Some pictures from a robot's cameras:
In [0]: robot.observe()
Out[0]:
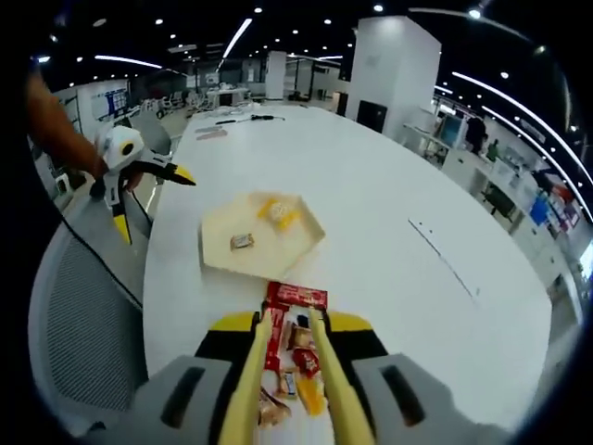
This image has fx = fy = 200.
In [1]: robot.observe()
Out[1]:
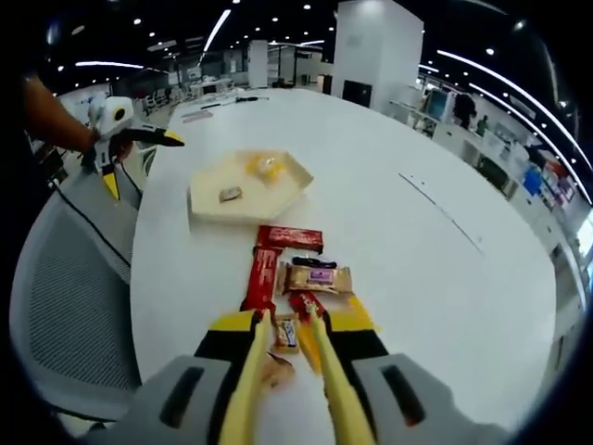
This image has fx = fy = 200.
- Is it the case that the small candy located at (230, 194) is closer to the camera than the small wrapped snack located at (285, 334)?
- no
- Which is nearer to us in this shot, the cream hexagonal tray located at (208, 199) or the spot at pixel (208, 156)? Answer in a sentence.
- Out of the cream hexagonal tray located at (208, 199) and the spot at pixel (208, 156), closest to the camera is the cream hexagonal tray located at (208, 199).
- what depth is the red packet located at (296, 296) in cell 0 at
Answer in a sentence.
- The distance from the camera to the red packet located at (296, 296) in cell 0 is 256 millimeters.
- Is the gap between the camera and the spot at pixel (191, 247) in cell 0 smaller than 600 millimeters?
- yes
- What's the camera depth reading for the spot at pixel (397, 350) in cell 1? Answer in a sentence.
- Looking through the camera, the spot at pixel (397, 350) in cell 1 is about 158 millimeters away.
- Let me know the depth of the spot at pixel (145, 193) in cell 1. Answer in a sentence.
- The photo places the spot at pixel (145, 193) in cell 1 at a depth of 331 millimeters.
